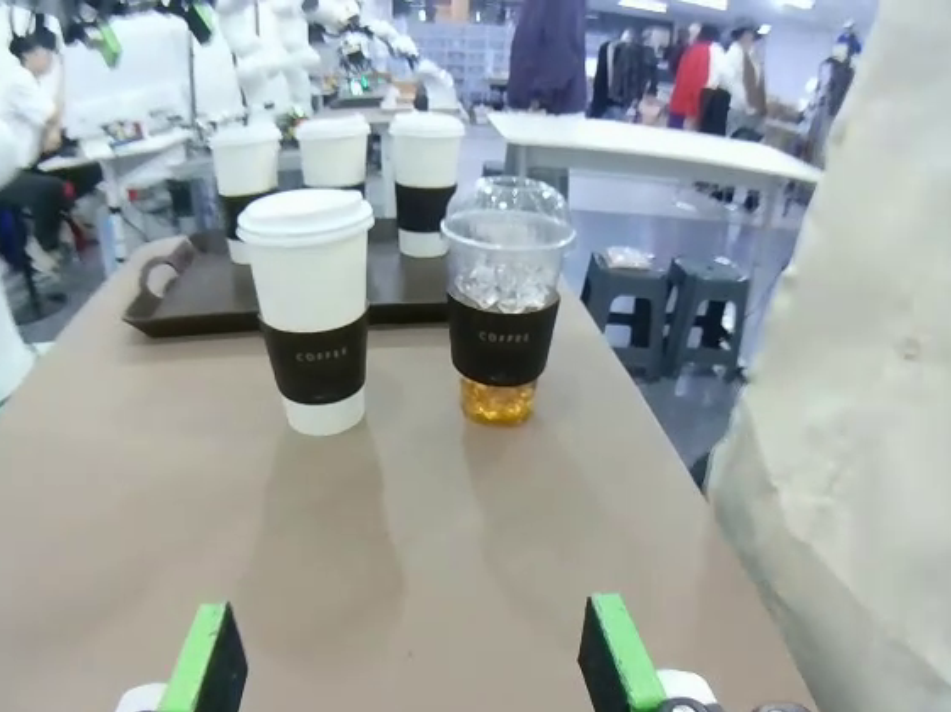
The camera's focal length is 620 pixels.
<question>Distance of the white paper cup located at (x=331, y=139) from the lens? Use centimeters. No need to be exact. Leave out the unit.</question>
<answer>63</answer>
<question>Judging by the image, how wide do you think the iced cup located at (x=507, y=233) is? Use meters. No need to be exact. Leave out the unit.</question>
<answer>0.08</answer>
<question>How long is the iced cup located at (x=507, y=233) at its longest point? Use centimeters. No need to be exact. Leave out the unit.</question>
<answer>18</answer>
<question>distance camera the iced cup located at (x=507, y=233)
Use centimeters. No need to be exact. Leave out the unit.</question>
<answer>38</answer>
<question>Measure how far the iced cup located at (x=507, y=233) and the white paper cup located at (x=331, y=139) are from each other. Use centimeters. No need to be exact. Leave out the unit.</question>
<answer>37</answer>
